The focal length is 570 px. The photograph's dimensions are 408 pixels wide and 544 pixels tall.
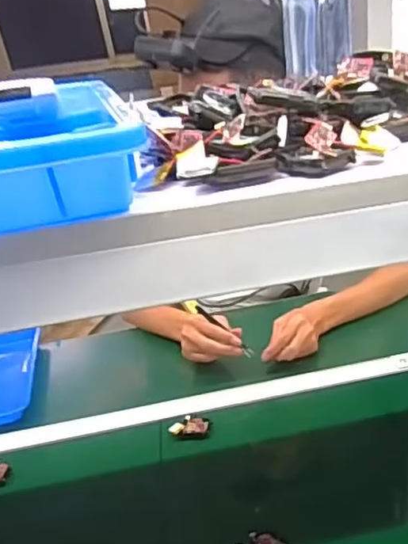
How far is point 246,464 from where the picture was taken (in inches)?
44.84

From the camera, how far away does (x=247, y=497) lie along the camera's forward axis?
3.692 feet

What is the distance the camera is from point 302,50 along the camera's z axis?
1.890 ft

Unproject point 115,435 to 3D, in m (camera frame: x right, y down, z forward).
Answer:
(-0.126, 0.238, 0.812)

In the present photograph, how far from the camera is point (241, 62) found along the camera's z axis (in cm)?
91.6

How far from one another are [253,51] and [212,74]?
6.7cm

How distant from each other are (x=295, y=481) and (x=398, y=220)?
99.7 centimetres

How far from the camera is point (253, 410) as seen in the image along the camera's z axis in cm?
99.7

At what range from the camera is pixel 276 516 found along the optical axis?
45.61 inches

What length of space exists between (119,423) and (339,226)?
0.585m

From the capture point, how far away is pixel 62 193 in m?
0.325

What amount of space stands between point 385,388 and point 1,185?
77.6cm

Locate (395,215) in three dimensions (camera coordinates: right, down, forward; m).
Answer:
(0.118, -0.032, 0.350)

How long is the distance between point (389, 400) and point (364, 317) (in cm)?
15.1

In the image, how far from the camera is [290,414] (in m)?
0.993

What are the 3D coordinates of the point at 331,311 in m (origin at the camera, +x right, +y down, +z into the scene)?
(0.220, 0.070, 0.957)

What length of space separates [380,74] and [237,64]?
531mm

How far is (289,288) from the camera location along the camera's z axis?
115.3cm
